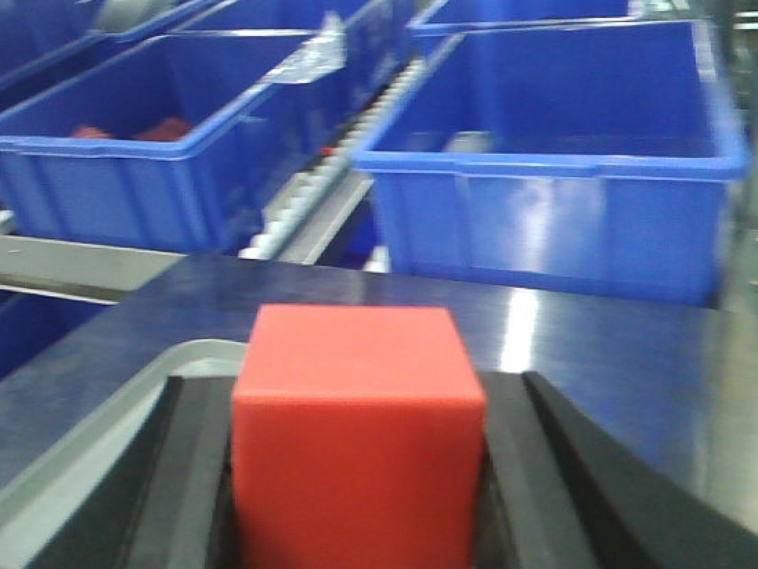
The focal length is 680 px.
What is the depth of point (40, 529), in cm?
44.2
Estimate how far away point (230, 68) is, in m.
1.215
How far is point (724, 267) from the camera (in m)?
0.684
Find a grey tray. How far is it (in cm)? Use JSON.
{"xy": [75, 479], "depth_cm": 48.0}
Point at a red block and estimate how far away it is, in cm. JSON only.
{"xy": [354, 452], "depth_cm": 8.7}
